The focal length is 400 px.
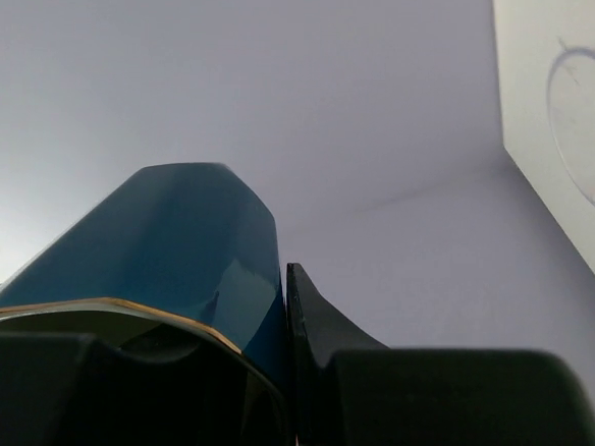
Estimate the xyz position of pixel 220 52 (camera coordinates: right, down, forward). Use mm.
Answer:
(-103, -228, 526)

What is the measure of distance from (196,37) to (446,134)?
0.41 metres

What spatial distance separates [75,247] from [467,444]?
0.293ft

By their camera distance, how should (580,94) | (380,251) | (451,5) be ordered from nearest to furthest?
(580,94), (451,5), (380,251)

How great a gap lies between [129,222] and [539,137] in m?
0.53

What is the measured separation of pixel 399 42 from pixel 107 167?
1.591 ft

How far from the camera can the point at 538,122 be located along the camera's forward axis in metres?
0.48

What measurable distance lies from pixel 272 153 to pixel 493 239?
1.197 feet

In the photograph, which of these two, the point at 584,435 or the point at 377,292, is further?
the point at 377,292

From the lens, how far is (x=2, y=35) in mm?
483

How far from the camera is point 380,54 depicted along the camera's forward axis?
0.54 m

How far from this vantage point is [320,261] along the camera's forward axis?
704 mm

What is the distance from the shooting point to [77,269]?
0.272 feet

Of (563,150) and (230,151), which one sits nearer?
(563,150)

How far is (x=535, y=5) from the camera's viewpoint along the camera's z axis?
399mm

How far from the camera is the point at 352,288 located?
643 mm

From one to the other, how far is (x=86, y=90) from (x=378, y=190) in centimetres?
49.3

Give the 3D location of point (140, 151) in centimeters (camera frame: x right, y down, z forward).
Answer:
(-25.0, -11.4, 62.4)

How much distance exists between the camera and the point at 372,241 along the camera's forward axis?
0.69m

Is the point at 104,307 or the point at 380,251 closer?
the point at 104,307

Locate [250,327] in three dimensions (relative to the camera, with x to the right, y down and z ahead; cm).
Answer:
(-1.0, 2.3, 8.7)

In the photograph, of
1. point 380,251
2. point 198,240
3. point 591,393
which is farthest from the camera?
point 380,251

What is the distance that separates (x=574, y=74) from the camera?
0.37 metres
